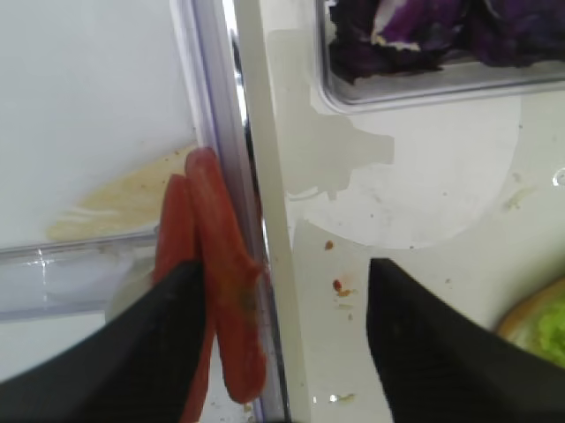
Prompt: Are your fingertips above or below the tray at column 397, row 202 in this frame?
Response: below

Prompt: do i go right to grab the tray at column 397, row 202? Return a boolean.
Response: true

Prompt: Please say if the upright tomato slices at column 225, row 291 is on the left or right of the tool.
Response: left

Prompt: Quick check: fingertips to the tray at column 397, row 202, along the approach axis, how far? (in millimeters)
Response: 65

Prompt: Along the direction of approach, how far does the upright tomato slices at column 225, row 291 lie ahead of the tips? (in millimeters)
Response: 16

